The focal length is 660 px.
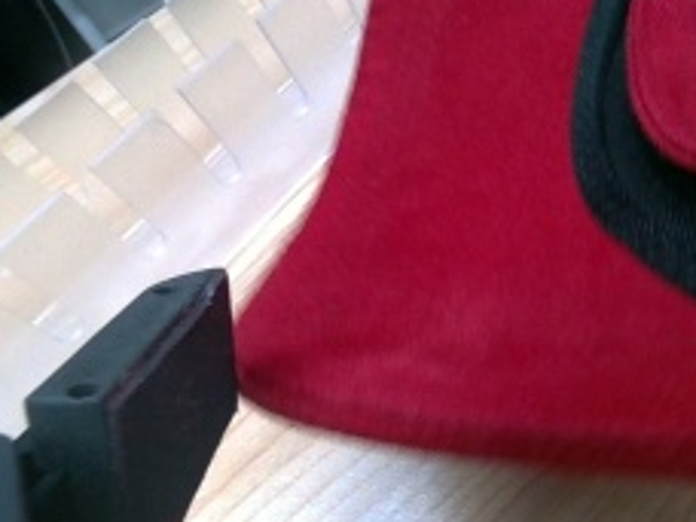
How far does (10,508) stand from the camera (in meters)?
0.06

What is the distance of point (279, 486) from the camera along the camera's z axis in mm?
230

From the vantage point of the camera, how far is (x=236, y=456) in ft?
0.80

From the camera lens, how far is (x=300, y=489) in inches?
9.04

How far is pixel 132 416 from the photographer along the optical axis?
7.4 centimetres

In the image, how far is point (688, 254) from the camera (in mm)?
95

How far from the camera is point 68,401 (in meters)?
0.07

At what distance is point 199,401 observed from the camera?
91mm

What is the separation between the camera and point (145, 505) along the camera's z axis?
0.247 feet
